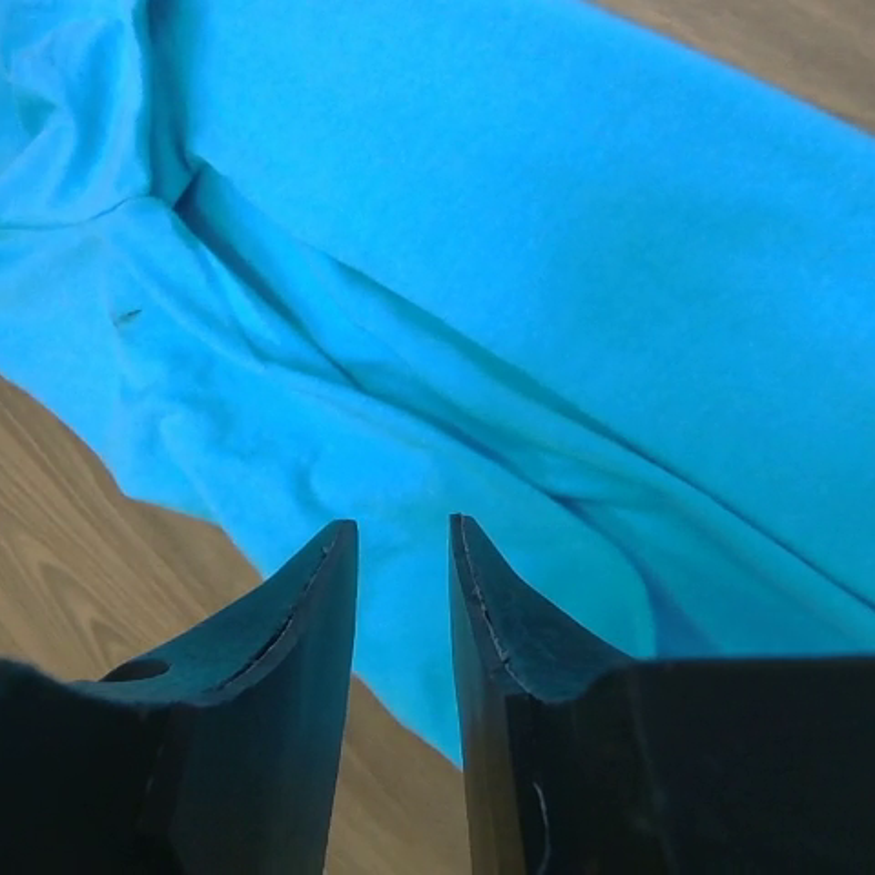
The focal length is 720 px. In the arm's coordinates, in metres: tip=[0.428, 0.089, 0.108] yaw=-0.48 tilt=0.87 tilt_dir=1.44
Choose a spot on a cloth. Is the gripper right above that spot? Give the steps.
Cloth: at (392, 265)
Spot straight below the gripper: (498, 490)
Gap right in the picture ≈ -0.030 m
Gap up in the picture ≈ 0.067 m
Picture right, in the arm's axes = (cos(yaw), sin(yaw)) = (cos(-0.48), sin(-0.48)) = (0.887, -0.462)
Picture up, in the arm's axes = (-sin(yaw), cos(yaw)) = (0.462, 0.887)
Move = gap right × picture right + gap up × picture up = -0.030 × (0.887, -0.462) + 0.067 × (0.462, 0.887) = (0.004, 0.073) m
New position = tip + move = (0.428, 0.089) + (0.004, 0.073) = (0.432, 0.162) m
Distance to move = √(0.004² + 0.073²) = 0.073 m
Lined up (within 0.02 m)? 0.073 ≥ 0.02, so no
